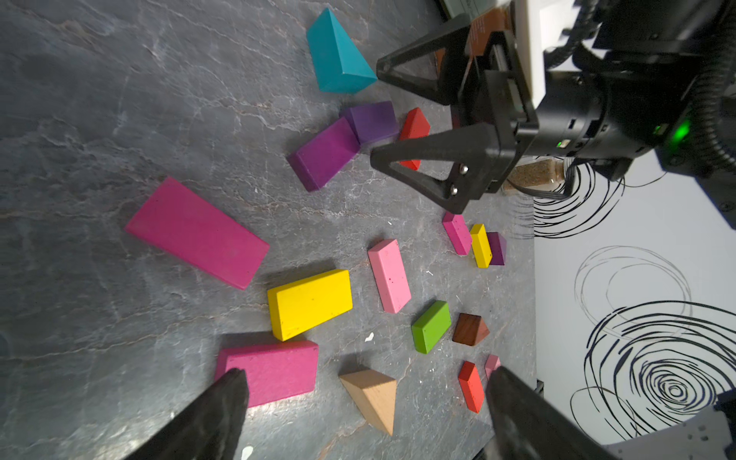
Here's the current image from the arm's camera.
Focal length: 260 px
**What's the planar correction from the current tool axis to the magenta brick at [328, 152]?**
Aligning the claw with the magenta brick at [328, 152] in the tool frame takes 27 mm left and 51 mm up.

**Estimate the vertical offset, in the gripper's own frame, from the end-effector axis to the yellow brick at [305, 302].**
The TCP, moving up or down in the tool frame to center on the yellow brick at [305, 302], needs to go 29 mm down.

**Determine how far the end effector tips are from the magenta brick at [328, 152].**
Right now, the magenta brick at [328, 152] is 146 mm from the gripper tips.

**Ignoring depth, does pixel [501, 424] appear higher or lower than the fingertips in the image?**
In the image, pixel [501, 424] appears lower than the fingertips.

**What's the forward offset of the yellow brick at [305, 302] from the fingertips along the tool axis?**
For the fingertips to be even with the yellow brick at [305, 302], the arm must advance 72 mm.

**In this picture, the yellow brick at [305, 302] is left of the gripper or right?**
To reach the yellow brick at [305, 302], the hand has to go left.

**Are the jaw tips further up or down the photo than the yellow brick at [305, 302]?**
The jaw tips are further down in the photo.

